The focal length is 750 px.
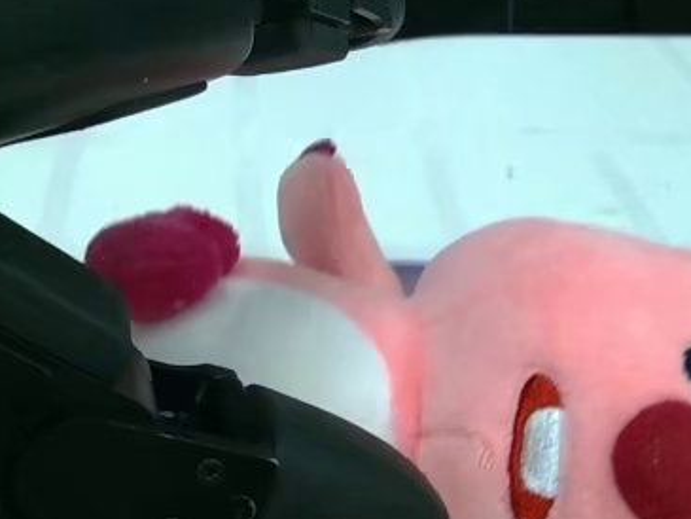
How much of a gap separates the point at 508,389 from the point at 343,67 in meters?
0.340

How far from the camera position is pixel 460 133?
0.409 m

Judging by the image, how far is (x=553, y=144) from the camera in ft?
1.340

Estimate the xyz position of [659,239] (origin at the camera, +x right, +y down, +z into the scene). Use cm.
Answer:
(14.1, -0.9, 35.6)

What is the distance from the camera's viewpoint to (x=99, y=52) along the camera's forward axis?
6.7cm

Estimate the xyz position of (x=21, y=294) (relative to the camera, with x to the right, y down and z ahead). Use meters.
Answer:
(-0.038, 0.004, 0.084)

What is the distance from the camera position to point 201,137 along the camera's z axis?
0.385 metres

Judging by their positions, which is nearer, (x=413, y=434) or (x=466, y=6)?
(x=413, y=434)

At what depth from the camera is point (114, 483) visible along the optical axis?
3.42 inches

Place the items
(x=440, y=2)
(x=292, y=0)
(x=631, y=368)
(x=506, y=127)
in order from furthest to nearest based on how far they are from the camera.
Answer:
(x=440, y=2) > (x=506, y=127) > (x=631, y=368) > (x=292, y=0)

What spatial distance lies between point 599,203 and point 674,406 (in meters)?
0.245

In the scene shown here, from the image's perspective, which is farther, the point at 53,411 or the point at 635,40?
the point at 635,40

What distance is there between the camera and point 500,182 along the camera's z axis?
0.378 meters

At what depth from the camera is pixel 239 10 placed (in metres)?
0.083

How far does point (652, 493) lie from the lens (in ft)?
0.450

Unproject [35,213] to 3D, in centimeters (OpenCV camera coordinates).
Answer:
(-13.9, -2.1, 32.4)

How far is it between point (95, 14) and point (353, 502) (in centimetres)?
7.2

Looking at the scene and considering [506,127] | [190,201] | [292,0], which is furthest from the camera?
[506,127]

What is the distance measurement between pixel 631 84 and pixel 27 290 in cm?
45.0

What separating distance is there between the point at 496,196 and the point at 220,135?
0.467ft

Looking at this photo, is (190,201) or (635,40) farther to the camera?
(635,40)

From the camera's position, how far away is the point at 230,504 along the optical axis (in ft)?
0.307

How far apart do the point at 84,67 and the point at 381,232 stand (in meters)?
0.276
